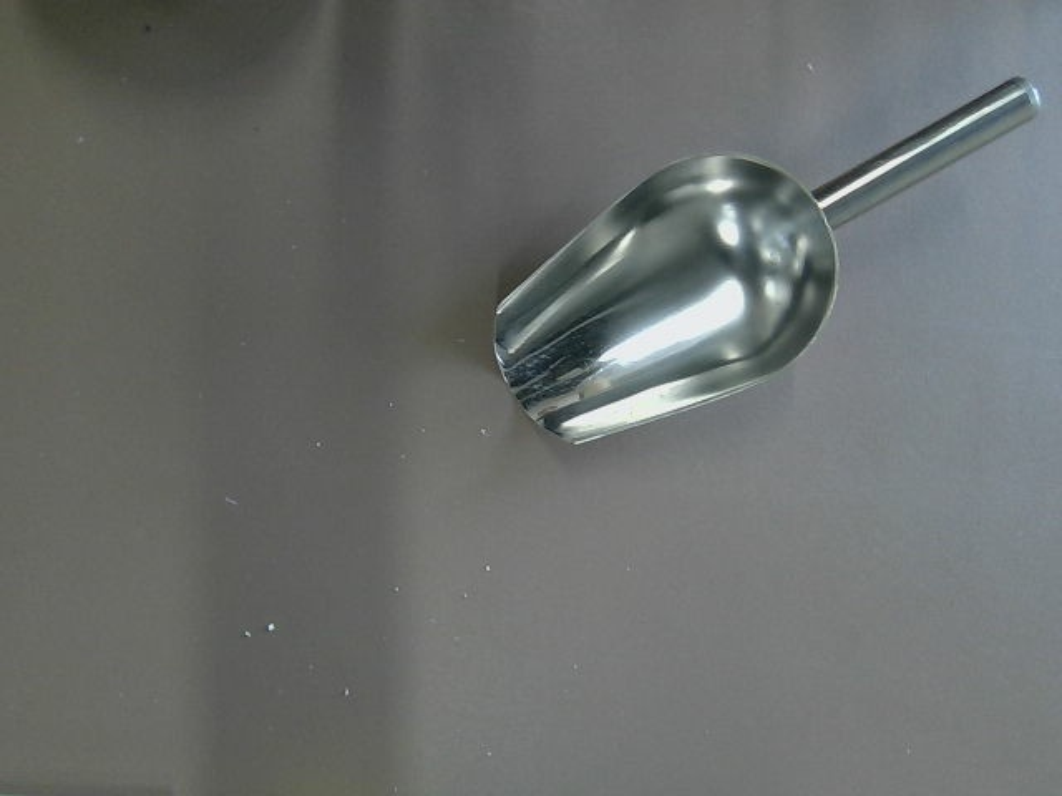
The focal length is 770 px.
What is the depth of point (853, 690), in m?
0.362
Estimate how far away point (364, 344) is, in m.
0.349
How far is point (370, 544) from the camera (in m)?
0.352
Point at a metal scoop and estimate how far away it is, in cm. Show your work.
Location: (694, 289)
Edges: (709, 156), (827, 311)
Size in the image = √((827 − 709)² + (311 − 156)²) = 195 px
True size ≈ 8.1 cm
Distance from the camera = focal length × true size ÷ size in the image = 770 × 8.1 ÷ 195 = 32.0 cm
